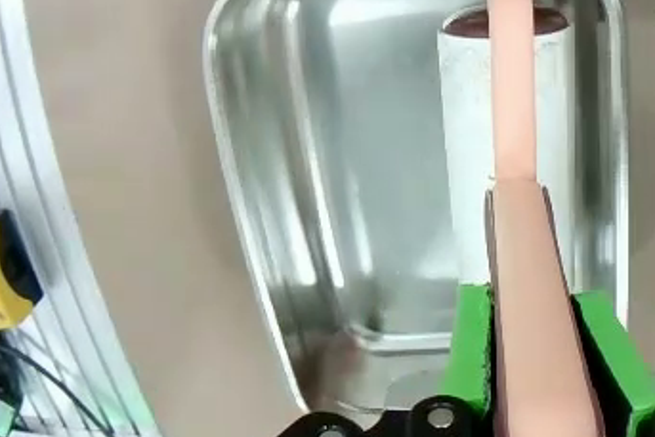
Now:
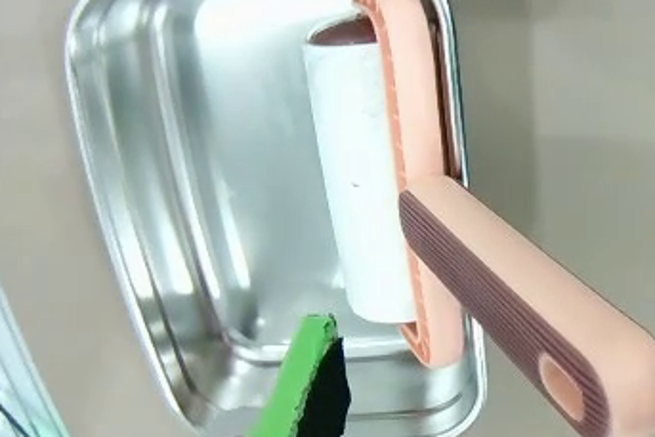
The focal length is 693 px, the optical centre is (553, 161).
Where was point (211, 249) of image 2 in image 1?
[336, 237]
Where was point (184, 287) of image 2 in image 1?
[308, 275]
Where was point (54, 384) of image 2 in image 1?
[150, 375]
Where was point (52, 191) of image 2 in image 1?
[161, 182]
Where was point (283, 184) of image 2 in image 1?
[415, 176]
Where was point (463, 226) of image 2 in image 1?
moved
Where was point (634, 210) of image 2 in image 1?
out of view
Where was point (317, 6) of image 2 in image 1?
out of view
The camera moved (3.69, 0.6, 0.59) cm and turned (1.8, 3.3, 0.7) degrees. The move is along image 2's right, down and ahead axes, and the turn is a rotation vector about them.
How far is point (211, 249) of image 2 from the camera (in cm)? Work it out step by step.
In image 1: (336, 237)
Lens distortion: too large to triangulate
Depth ≈ 26.2 cm
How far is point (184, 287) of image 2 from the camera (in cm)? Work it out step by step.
In image 1: (308, 275)
Lens distortion: too large to triangulate
Depth ≈ 24.8 cm
